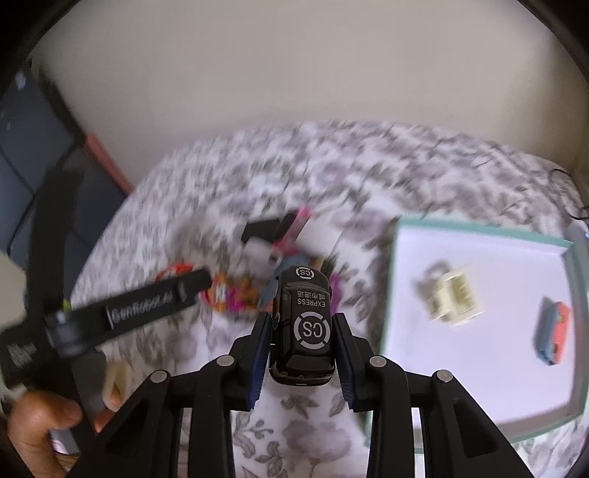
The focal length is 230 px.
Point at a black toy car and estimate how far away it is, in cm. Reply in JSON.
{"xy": [304, 327], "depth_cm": 10.0}
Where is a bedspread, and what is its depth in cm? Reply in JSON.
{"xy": [221, 184], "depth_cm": 42.4}
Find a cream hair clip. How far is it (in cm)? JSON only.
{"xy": [451, 298], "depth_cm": 17.1}
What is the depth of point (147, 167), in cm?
95.5
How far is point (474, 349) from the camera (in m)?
0.158
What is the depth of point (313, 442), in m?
0.162
